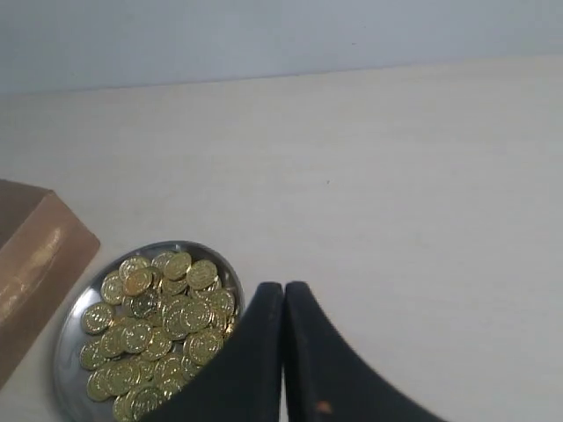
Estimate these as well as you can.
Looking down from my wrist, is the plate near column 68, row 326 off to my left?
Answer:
Yep.
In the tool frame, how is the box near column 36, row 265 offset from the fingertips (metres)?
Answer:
0.252 to the left, then 0.159 down, then 0.307 forward
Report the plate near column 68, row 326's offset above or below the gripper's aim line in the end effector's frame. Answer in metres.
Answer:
0.219 down
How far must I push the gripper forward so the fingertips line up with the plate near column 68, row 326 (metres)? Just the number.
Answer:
0.283
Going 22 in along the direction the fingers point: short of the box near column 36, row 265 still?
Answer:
Nope.
